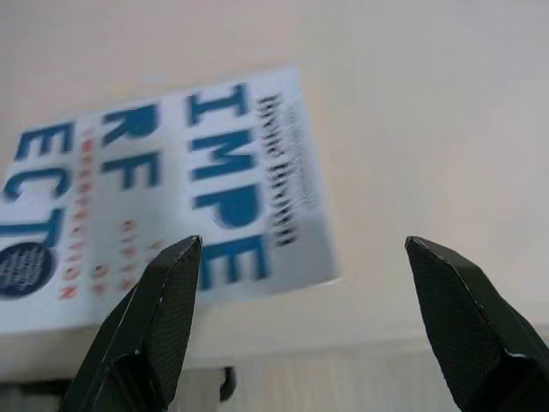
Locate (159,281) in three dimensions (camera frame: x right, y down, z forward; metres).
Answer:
(-0.026, 0.018, 0.079)

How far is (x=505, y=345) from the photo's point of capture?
2.53 inches

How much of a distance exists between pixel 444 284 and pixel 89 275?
18.4 centimetres

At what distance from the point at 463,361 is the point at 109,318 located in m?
0.077

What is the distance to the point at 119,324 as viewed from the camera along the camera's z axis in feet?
0.228

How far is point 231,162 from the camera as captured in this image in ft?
0.693

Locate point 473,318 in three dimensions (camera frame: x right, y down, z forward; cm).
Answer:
(4.2, 2.5, 7.3)

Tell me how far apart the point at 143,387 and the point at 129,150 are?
160mm

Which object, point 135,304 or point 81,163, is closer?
point 135,304

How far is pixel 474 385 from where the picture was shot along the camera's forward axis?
0.073 metres

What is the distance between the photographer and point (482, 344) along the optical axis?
0.230 ft

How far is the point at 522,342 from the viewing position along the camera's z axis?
65 mm

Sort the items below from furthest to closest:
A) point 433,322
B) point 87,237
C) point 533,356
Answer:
1. point 87,237
2. point 433,322
3. point 533,356

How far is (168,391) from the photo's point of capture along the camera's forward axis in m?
0.075

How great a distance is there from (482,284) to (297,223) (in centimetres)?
13.6

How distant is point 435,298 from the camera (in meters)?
0.091

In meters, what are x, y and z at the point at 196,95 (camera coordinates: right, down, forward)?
(-0.048, -0.065, 0.215)

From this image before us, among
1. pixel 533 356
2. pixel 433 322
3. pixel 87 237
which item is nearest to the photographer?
pixel 533 356

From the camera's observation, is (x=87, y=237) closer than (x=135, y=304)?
No

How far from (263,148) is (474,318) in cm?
16.1

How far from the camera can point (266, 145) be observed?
216 mm

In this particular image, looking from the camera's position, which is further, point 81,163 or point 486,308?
point 81,163
